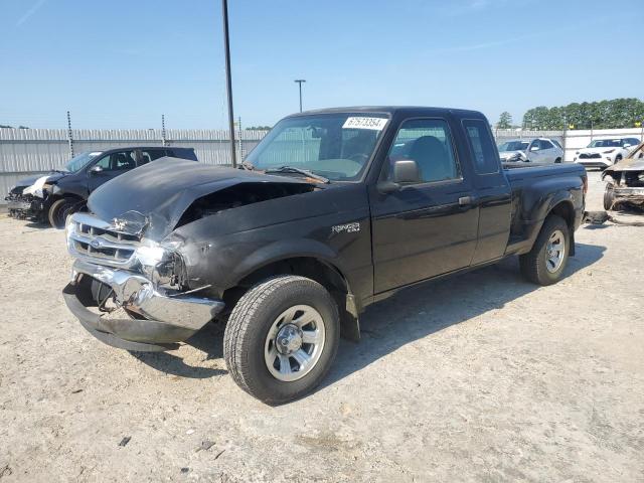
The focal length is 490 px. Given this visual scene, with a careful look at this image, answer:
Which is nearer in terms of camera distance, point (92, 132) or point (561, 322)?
point (561, 322)

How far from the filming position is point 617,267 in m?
6.75

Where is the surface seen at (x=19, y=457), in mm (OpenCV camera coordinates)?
(-1693, 1209, 2766)

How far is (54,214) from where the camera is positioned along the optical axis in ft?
35.2

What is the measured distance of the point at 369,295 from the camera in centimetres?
384

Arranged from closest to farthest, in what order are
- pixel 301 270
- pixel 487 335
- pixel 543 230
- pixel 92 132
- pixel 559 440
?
pixel 559 440 → pixel 301 270 → pixel 487 335 → pixel 543 230 → pixel 92 132

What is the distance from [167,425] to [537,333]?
324 cm

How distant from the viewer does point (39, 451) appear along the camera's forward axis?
2.82 meters

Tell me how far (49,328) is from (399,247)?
10.9 ft

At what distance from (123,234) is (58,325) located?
2098 millimetres

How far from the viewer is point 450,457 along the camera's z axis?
8.99 ft

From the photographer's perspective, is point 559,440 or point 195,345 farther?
point 195,345

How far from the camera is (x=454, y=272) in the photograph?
4602 mm

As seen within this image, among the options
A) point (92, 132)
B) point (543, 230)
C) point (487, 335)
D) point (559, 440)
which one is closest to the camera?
point (559, 440)

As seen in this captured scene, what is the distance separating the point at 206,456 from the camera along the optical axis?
9.09 ft

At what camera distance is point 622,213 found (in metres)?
11.2

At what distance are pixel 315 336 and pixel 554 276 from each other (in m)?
3.83

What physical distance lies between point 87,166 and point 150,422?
9467 mm

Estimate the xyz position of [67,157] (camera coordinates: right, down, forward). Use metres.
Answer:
(-8.84, -2.92, 17.19)

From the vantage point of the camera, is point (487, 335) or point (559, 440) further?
point (487, 335)

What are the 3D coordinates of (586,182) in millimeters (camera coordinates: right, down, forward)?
(3527, -786, 6594)

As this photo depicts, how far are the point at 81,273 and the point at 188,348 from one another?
3.54 feet

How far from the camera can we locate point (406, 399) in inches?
132
